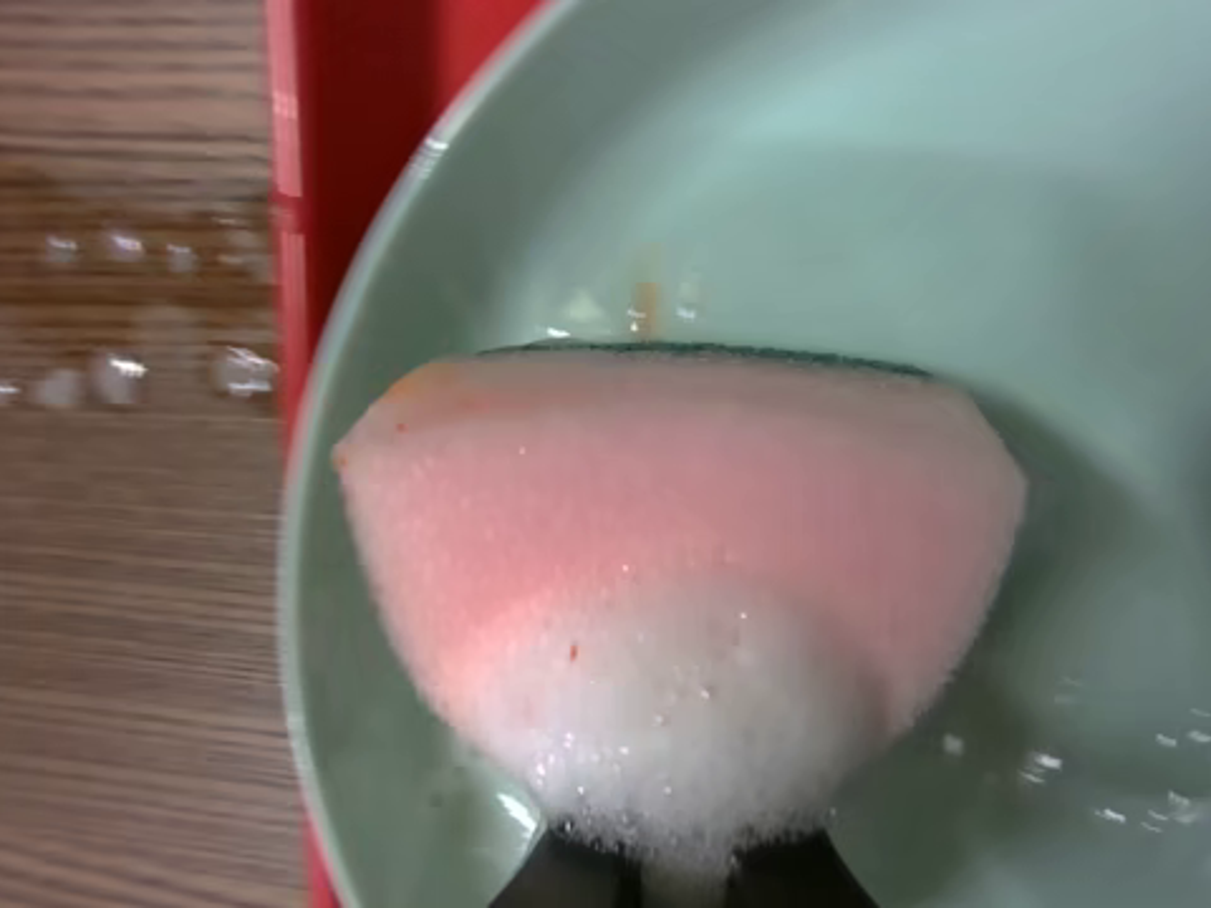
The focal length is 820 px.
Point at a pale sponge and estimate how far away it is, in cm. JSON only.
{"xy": [682, 538], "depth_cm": 7.4}
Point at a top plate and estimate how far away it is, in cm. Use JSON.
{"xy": [1126, 205], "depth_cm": 8.7}
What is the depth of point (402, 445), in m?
0.08
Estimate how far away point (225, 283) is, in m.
0.12
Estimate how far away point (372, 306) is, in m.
0.09
